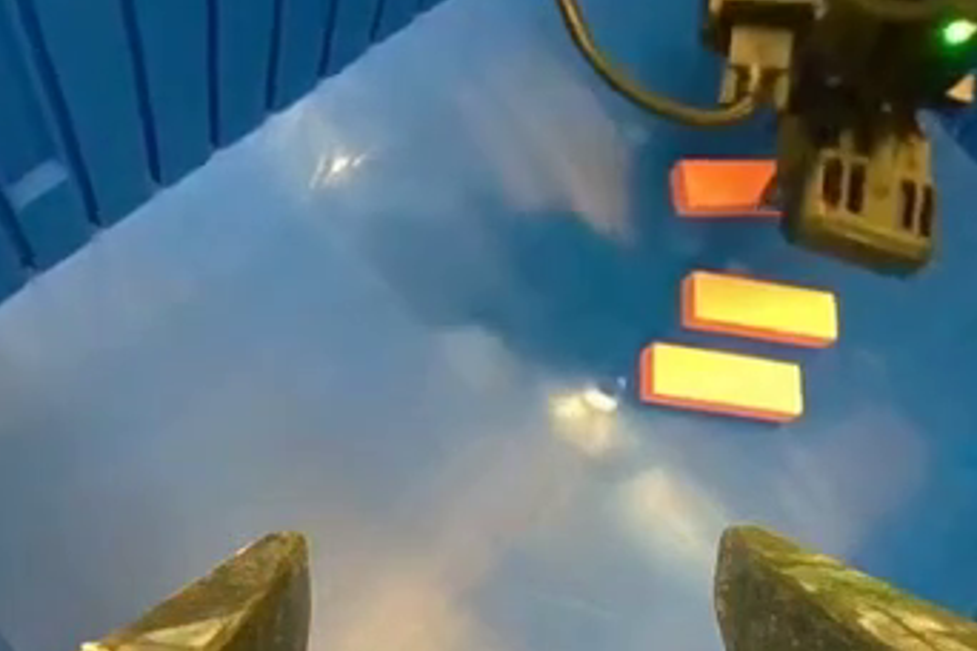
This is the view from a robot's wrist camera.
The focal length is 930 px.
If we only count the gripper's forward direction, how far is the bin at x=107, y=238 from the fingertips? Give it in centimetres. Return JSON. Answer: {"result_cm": 23.8}
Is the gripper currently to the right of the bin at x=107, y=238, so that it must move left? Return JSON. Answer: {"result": true}
